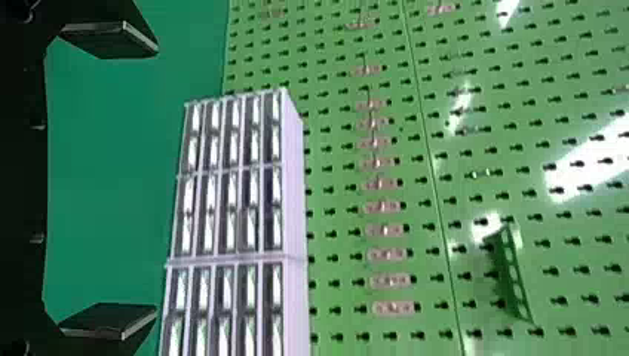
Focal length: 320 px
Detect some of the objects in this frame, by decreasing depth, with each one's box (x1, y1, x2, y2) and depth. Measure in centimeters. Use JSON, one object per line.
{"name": "green perforated pegboard", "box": [224, 0, 629, 356], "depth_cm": 66.8}
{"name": "white drawer organizer", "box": [160, 89, 310, 356], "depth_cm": 52.8}

